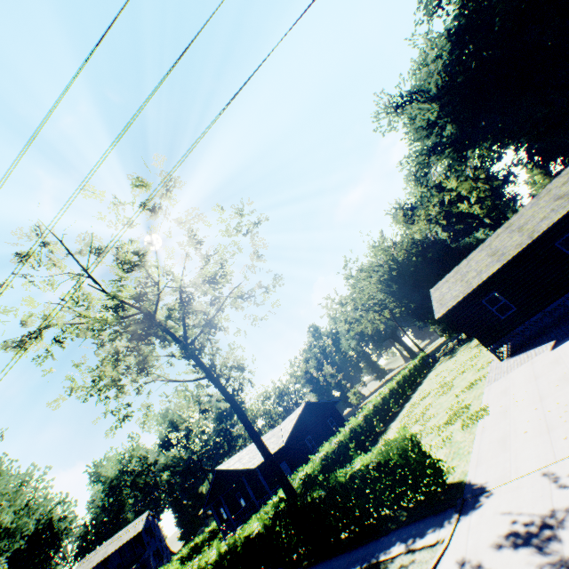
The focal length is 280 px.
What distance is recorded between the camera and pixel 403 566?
24.7 feet

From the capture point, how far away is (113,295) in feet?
54.9

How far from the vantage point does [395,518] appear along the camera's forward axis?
1034 centimetres

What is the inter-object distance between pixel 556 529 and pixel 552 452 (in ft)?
9.29

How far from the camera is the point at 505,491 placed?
743 cm

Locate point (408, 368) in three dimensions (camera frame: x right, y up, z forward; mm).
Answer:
(17901, -12126, 41062)

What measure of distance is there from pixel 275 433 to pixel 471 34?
5053 cm

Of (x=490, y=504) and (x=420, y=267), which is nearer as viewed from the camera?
(x=490, y=504)

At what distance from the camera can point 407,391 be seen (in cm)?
3638

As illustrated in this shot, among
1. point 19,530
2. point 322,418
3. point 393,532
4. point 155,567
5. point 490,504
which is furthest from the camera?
point 155,567

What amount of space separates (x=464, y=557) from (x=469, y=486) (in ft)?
9.53

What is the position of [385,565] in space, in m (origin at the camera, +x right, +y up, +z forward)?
(2.87, -8.01, 8.09)

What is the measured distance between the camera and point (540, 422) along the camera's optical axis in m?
9.13

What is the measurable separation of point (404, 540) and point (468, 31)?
1908 inches

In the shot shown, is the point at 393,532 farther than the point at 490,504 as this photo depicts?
Yes

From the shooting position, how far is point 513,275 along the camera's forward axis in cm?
1809

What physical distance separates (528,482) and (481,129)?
42420 millimetres

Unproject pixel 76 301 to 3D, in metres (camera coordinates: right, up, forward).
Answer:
(-11.73, -0.98, 16.00)

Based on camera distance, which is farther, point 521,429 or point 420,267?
point 420,267

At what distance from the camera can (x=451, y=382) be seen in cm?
2377

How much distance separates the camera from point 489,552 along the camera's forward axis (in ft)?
19.9

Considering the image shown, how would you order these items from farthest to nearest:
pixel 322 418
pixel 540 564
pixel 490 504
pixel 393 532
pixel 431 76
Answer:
pixel 431 76
pixel 322 418
pixel 393 532
pixel 490 504
pixel 540 564

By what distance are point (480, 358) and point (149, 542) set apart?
5706 centimetres
